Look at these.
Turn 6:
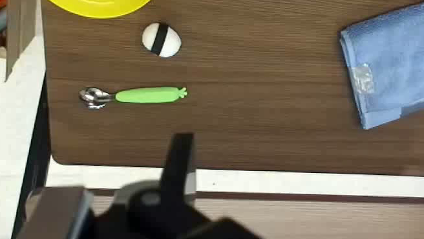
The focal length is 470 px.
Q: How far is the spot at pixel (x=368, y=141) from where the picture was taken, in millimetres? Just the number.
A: 726
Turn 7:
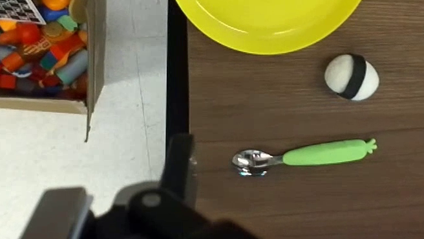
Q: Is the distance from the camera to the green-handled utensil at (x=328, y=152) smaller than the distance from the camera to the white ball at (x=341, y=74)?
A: No.
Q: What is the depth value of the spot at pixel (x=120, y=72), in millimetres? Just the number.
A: 1170
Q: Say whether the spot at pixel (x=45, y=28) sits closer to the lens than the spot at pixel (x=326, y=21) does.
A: No.
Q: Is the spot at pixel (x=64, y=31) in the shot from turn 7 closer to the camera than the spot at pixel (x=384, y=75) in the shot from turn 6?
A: No.
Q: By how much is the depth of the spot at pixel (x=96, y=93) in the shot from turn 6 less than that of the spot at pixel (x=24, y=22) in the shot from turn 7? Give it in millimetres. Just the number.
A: 331
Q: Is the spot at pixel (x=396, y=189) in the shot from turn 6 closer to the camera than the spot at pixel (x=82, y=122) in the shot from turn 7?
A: No.
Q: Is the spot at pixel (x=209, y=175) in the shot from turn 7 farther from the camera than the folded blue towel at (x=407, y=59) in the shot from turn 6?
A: No.
